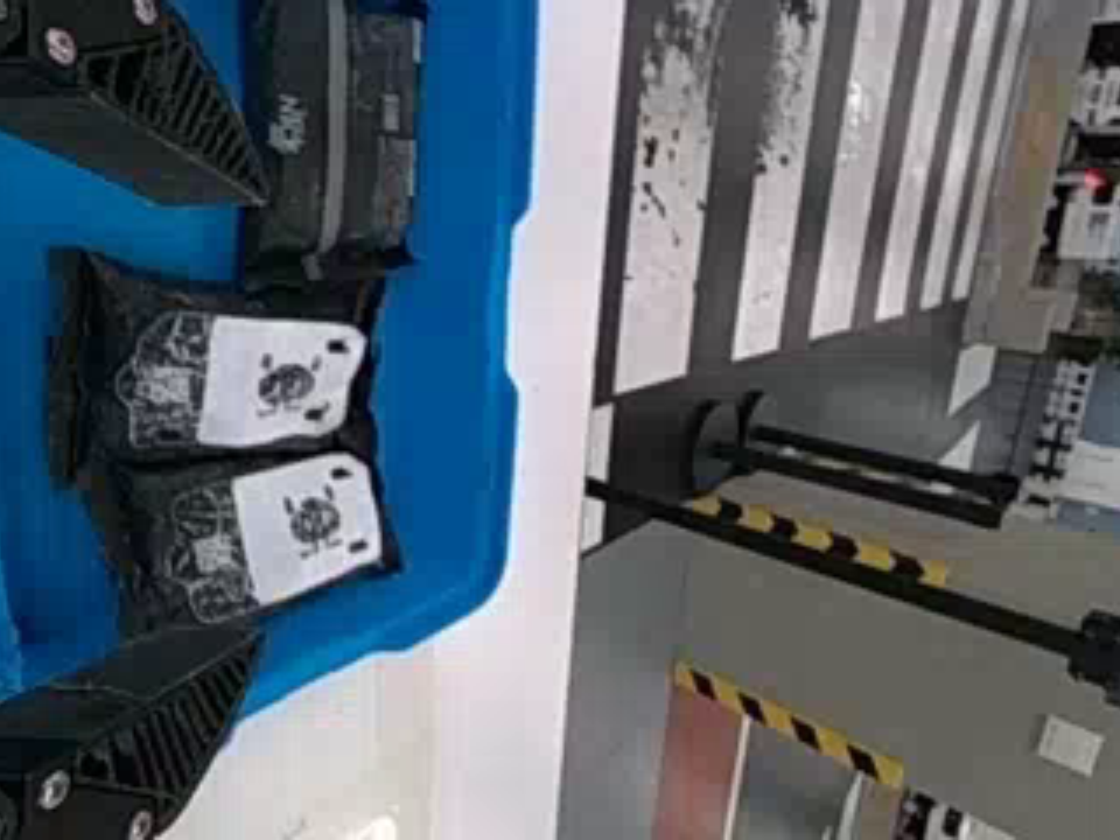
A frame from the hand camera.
Where in 3D space is the printed label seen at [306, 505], relative to the camera? Use the camera axes x right, y down, z forward and give the answer in inches.
[-4.1, 1.6, 13.3]
Using the camera axes x right, y down, z forward, what are the x, y, z coordinates of the labelled black packet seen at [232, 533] in inches?
[-5.0, 1.9, 12.4]
